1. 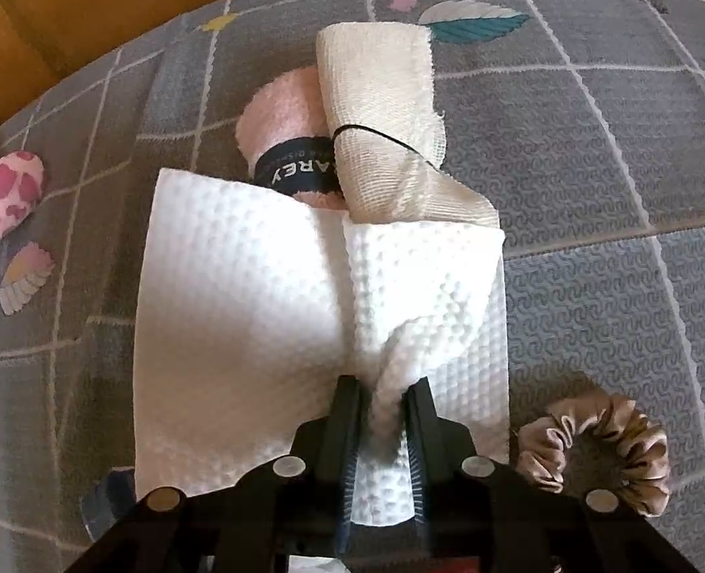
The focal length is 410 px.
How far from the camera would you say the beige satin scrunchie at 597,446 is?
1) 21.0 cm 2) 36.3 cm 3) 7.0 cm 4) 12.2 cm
4)

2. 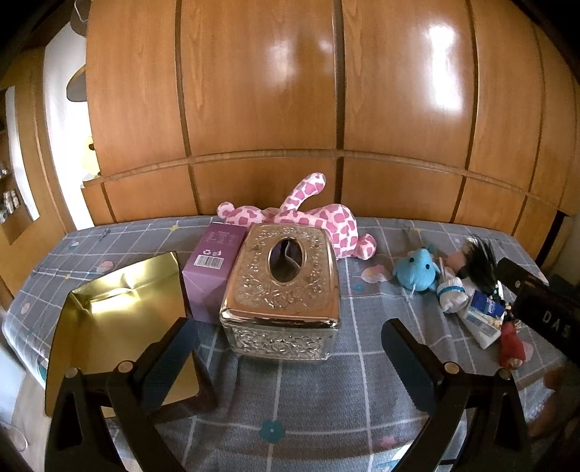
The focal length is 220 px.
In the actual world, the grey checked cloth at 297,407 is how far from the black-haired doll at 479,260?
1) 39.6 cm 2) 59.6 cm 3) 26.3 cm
1)

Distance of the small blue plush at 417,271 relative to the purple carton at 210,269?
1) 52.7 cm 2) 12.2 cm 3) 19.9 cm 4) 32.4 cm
4)

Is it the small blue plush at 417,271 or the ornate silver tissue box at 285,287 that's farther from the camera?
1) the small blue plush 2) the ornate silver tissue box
1)

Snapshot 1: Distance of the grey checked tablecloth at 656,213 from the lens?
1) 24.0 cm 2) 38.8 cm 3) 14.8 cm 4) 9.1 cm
3)

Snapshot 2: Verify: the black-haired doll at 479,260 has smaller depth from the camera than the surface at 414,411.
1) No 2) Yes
1)

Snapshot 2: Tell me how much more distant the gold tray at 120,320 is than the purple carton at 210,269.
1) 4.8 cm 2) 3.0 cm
1)

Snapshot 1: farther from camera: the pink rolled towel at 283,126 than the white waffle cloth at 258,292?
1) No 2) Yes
2)

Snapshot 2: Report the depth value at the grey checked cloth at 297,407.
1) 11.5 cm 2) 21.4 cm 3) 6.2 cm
2)

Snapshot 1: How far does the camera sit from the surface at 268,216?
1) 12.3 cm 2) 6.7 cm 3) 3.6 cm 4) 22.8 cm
1)

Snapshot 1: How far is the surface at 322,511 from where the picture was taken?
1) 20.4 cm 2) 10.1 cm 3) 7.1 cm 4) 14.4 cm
3)

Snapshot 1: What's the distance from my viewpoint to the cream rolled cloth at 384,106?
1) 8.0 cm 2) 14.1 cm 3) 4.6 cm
2)

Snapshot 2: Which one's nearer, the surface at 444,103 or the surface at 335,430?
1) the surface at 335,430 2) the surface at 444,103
1)

